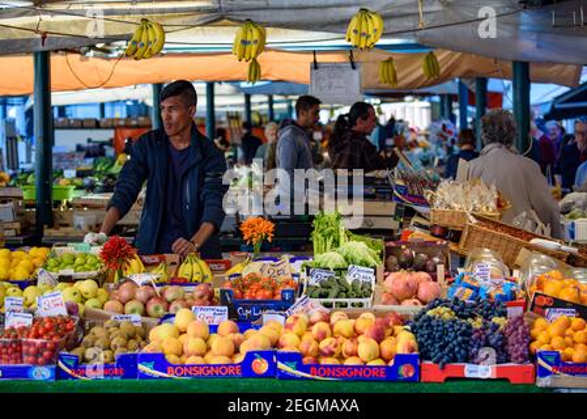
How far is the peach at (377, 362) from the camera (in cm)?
422.3
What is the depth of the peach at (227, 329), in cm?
455.9
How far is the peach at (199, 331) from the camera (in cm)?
452.0
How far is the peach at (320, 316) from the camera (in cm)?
464.1
